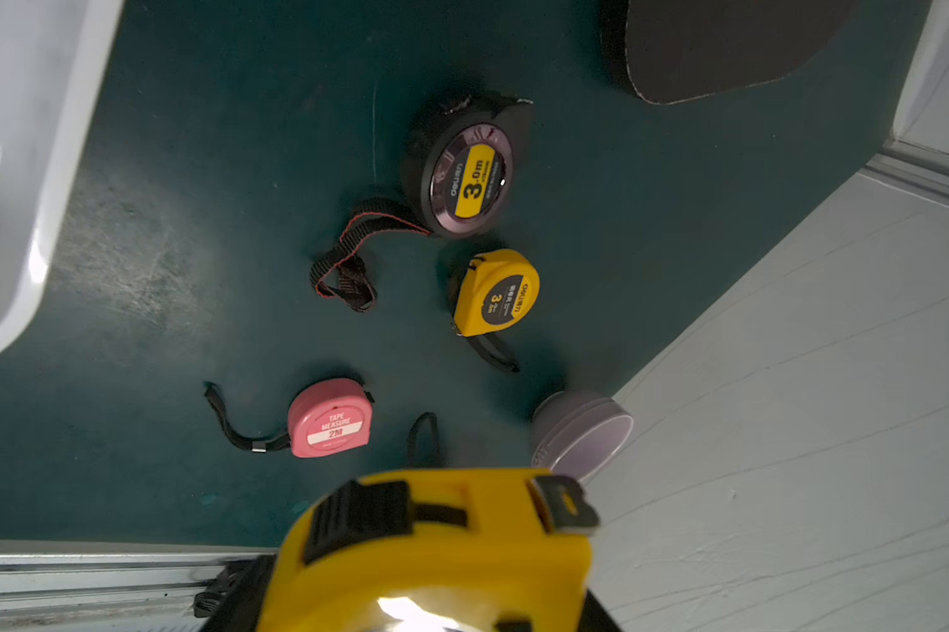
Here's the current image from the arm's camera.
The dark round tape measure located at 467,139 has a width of 6 centimeters.
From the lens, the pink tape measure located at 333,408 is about 29 centimeters away.
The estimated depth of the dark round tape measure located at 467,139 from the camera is 20 centimeters.
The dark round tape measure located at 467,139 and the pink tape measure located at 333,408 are 18 centimeters apart.
